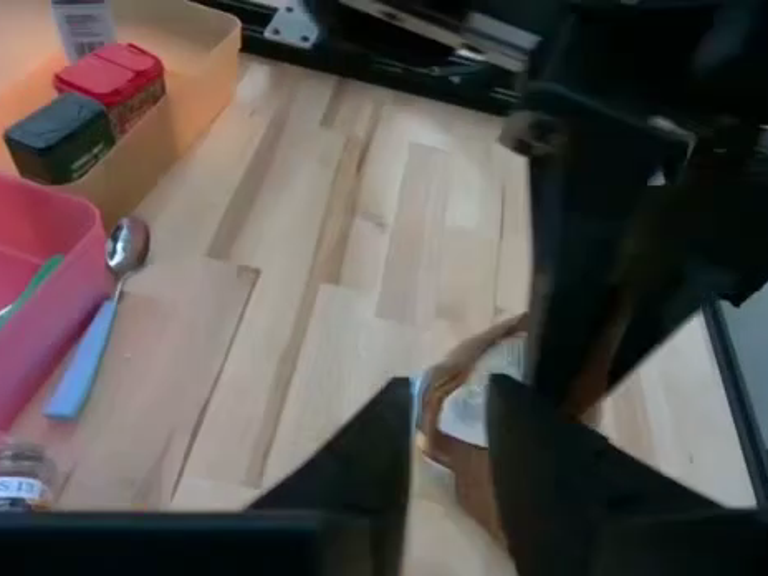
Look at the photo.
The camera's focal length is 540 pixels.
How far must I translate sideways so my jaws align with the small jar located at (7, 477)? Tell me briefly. 191 millimeters to the left.
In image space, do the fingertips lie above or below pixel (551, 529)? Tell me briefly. In the photo, the fingertips are above pixel (551, 529).
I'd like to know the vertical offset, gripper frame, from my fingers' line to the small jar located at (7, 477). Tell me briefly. I'd say 103 millimeters down.
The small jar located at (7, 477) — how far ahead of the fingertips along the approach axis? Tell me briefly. 104 millimeters from the fingertips.
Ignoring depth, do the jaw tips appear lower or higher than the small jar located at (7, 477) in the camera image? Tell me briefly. The jaw tips are higher in the camera image.
